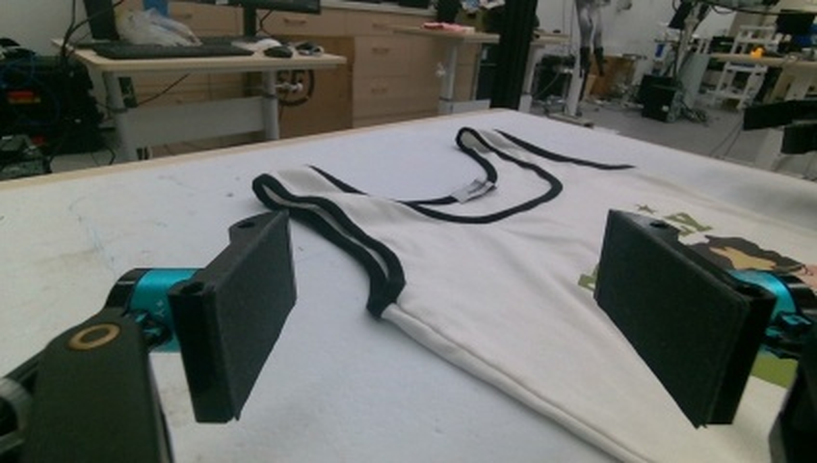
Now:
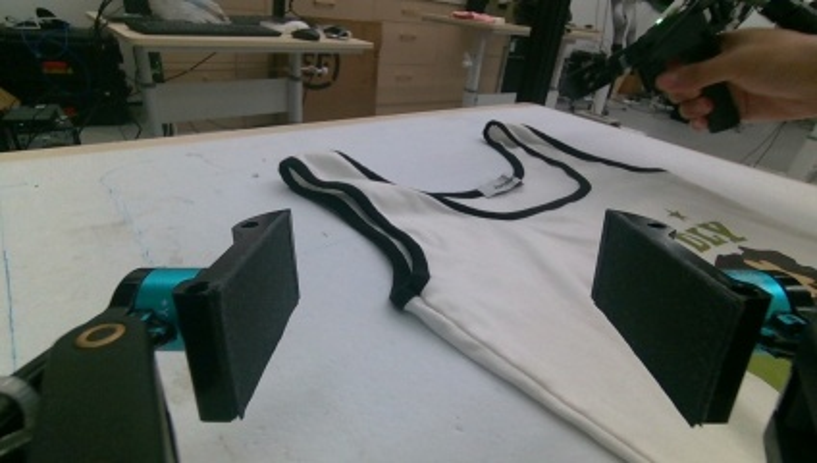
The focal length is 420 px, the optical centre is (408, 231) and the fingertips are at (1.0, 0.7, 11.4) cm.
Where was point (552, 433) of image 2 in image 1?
[529, 428]
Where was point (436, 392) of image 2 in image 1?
[415, 397]
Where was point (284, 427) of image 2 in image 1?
[263, 442]
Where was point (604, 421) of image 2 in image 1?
[579, 413]
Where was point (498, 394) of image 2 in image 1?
[475, 394]
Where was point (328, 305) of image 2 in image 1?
[305, 318]
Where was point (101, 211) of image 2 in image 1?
[71, 239]
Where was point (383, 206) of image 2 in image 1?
[357, 217]
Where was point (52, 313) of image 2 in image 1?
[21, 345]
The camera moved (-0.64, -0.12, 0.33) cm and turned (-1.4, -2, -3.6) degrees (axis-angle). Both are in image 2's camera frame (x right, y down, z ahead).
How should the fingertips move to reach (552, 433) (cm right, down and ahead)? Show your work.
Match in image 1: (529, 428)
Lens distortion: small
Corrected for the turn = (529, 428) rotated by (1.4, 2, 3.6) degrees = (531, 425)
Shift in x = 531 - 552 = -21 px
Pixels from centre = 531 - 408 = 123 px
Depth = (focal length · move right - pixels from centre · move ahead) / shift = (420 · (-0.64) - 123 · 0.33) / (-21) = (-268.8 - 40.59) / (-21) = -309.39 / (-21) = 14.7 cm
Right of the camera = (x - centre x) · depth / focal length = (552 - 408) · 14.7 / 420 = 5.0 cm
Down from the camera = (y - centre y) · depth / focal length = (433 - 231) · 14.7 / 420 = 7.1 cm
From the fingertips = (right, down, depth) - fingertips = (5.0, 7.1, 14.7) - (1.0, 0.7, 11.4) = (4.0, 6.4, 3.3) cm
Would the fingertips close on that exact spot? no
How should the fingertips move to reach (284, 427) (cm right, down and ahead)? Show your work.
Match in image 1: (263, 442)
Lens distortion: small
Corrected for the turn = (263, 442) rotated by (1.4, 2, 3.6) degrees = (268, 418)
Shift in x = 268 - 284 = -16 px
Pixels from centre = 268 - 408 = -140 px
Depth = (focal length · move right - pixels from centre · move ahead) / shift = (420 · (-0.64) - (-140) · 0.33) / (-16) = (-268.8 - (-46.2)) / (-16) = -222.6 / (-16) = 13.9 cm
Right of the camera = (x - centre x) · depth / focal length = (284 - 408) · 13.9 / 420 = -4.1 cm
Down from the camera = (y - centre y) · depth / focal length = (427 - 231) · 13.9 / 420 = 6.5 cm
From the fingertips = (right, down, depth) - fingertips = (-4.1, 6.5, 13.9) - (1.0, 0.7, 11.4) = (-5.1, 5.8, 2.5) cm
Would the fingertips close on that exact spot? no
